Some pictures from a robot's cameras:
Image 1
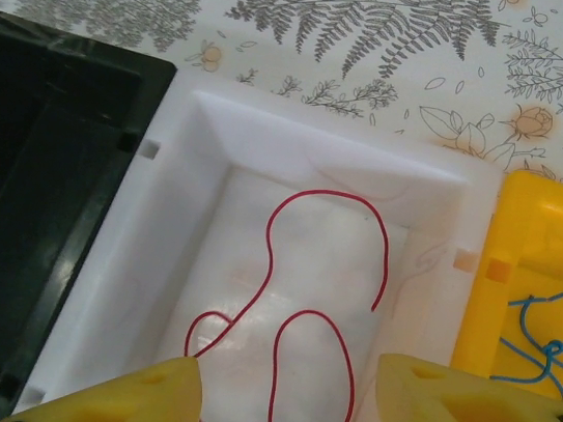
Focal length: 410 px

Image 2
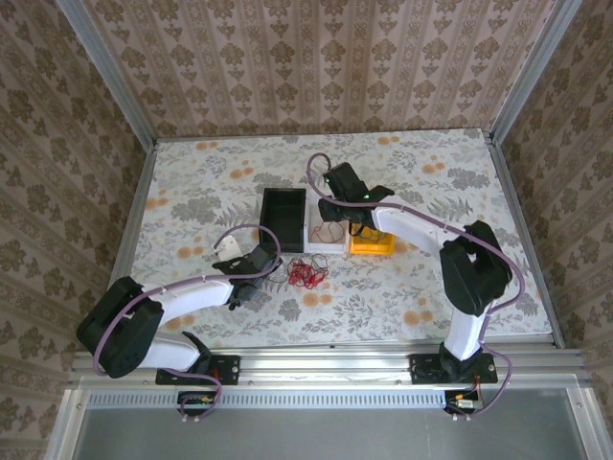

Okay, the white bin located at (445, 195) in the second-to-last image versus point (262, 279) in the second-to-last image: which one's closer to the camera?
The white bin located at (445, 195) in the second-to-last image.

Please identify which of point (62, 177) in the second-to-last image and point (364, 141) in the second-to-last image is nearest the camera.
Point (364, 141) in the second-to-last image.

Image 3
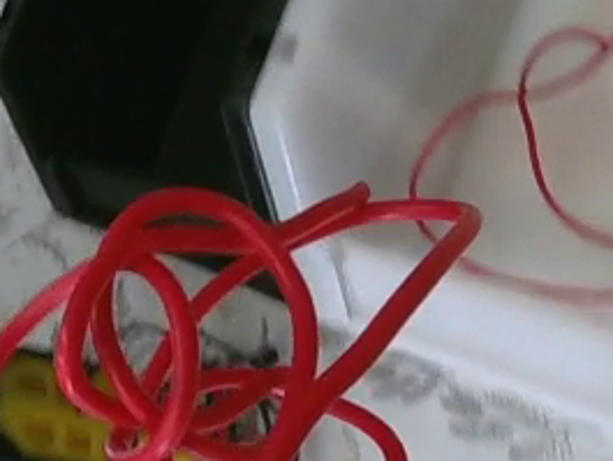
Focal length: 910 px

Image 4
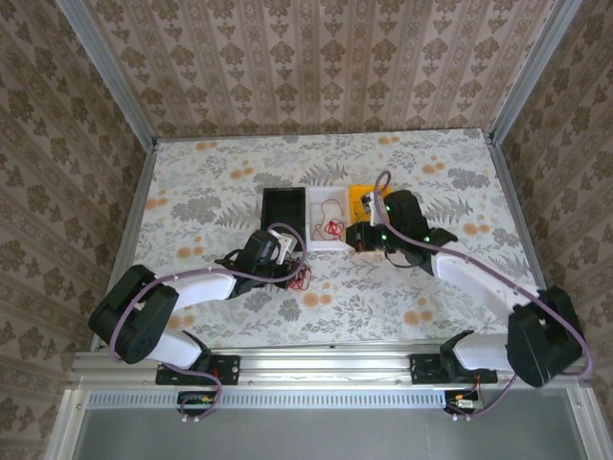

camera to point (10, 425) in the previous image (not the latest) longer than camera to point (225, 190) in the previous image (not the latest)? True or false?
False.

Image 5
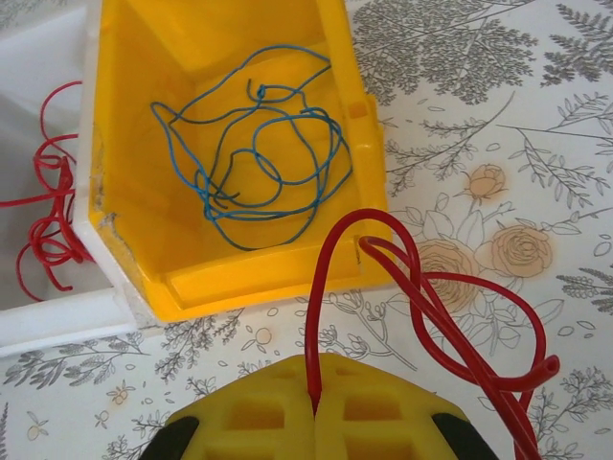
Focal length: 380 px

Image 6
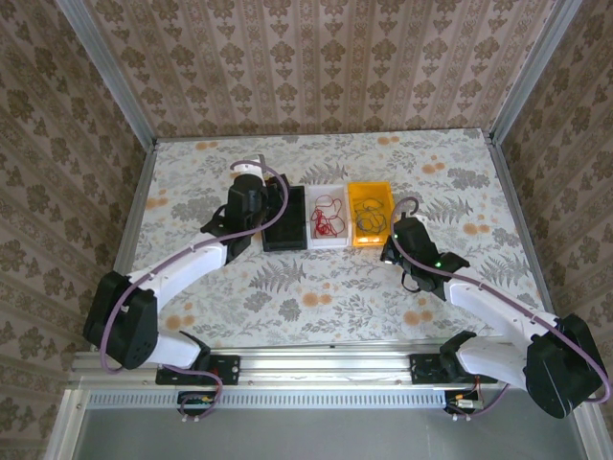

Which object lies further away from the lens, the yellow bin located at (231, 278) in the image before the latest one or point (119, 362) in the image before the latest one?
Point (119, 362) in the image before the latest one.

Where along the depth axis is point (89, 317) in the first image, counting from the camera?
Approximately 13.1 cm.

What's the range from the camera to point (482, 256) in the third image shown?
Approximately 25.3 cm.

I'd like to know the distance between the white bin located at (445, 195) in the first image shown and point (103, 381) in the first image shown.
Approximately 14.3 cm.

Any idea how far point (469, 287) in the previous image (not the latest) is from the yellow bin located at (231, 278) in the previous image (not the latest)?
Approximately 11.5 cm.

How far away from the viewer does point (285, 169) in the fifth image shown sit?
Approximately 22.6 cm.

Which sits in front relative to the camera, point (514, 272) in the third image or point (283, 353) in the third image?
Point (514, 272) in the third image.

